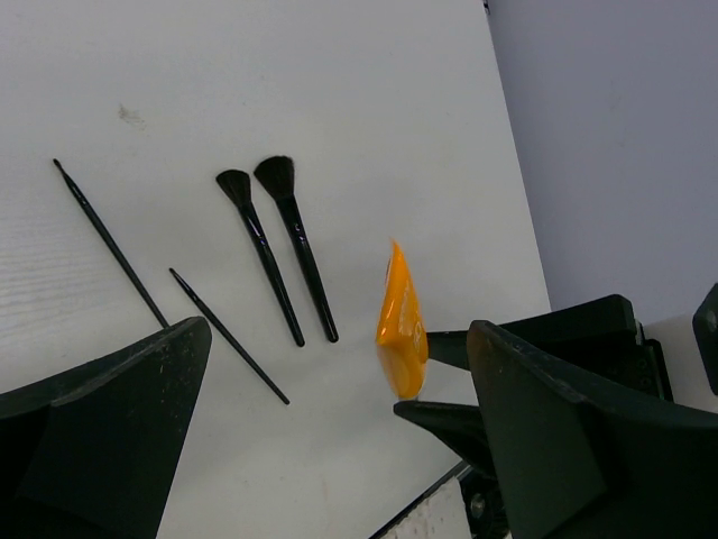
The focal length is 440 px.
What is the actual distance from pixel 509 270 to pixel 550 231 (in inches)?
6.77

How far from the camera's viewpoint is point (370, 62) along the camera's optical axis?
53.0 centimetres

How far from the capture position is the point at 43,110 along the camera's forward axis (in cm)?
30.5

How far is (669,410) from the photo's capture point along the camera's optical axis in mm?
72

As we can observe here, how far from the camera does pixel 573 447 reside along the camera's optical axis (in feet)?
0.26

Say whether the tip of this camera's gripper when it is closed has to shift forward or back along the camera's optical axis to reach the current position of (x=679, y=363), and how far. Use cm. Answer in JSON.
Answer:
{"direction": "forward", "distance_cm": 6.2}

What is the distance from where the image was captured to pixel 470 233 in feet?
2.04

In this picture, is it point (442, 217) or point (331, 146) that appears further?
point (442, 217)

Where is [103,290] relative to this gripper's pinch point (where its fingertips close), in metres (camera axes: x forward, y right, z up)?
(0.168, -0.177, 0.007)

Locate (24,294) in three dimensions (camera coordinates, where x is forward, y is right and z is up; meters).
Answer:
(0.286, -0.219, -0.012)

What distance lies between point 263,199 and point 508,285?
1.385ft

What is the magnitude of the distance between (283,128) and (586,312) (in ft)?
1.07

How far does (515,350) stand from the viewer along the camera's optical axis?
0.11 m

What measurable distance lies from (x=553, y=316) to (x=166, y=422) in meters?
0.20

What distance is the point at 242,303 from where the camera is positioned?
0.39 meters

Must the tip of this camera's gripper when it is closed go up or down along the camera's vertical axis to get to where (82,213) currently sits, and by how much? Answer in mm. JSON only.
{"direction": "up", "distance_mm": 62}

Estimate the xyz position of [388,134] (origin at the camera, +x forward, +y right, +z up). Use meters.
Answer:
(0.536, 0.042, 0.174)

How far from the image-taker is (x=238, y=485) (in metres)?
0.36

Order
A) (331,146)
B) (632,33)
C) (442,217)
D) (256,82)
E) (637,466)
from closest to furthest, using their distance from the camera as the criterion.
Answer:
(637,466) → (256,82) → (331,146) → (442,217) → (632,33)

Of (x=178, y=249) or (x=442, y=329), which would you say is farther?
(x=442, y=329)

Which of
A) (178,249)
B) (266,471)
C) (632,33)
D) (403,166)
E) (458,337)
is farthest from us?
(632,33)

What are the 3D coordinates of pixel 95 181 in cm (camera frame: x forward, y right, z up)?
(32.2, -19.2, 7.0)

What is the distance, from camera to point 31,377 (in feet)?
0.93

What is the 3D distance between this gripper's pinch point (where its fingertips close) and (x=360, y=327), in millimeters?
324

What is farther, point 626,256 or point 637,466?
point 626,256

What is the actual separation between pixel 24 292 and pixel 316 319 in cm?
23.7

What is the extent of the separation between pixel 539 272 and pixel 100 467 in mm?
750
